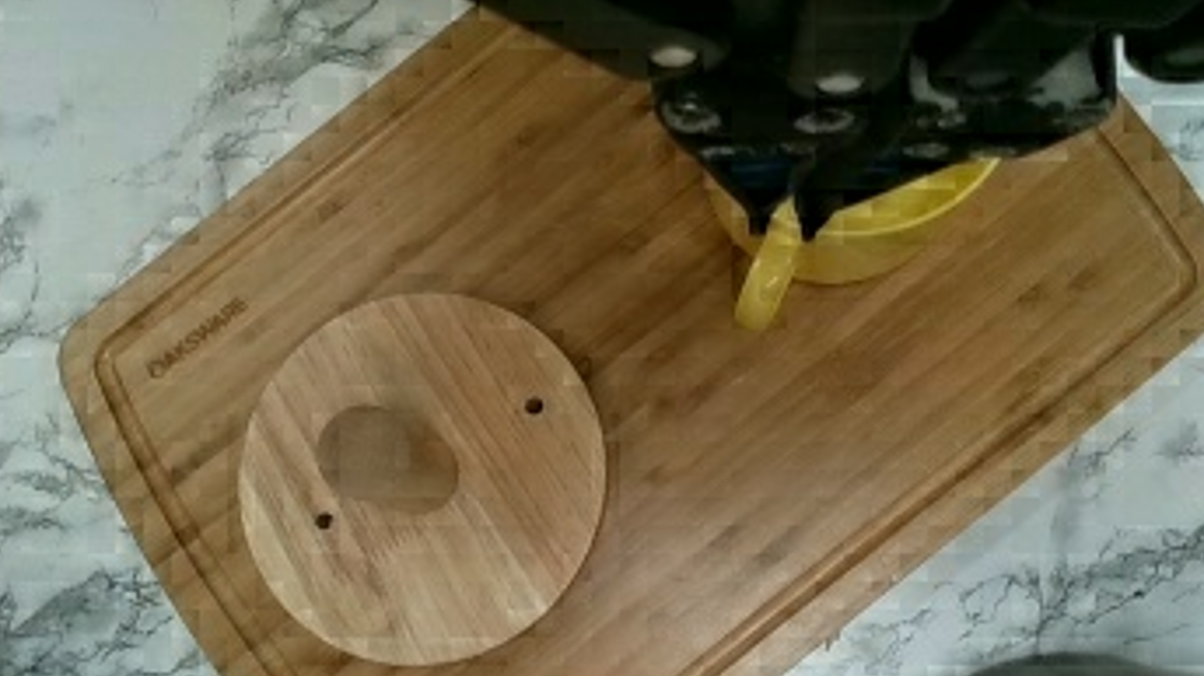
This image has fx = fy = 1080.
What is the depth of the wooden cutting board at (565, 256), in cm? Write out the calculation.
True size ~ 29.6 cm
Edges: (407, 60), (853, 614)
Size in pixels = sqrt((853 - 407)**2 + (614 - 60)**2) = 711 px
Depth = focal length * true size / size in pixels = 1080 * 29.6 / 711 = 45.0 cm
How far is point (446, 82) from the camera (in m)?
0.464
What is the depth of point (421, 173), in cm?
45.6
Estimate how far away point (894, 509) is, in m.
0.417
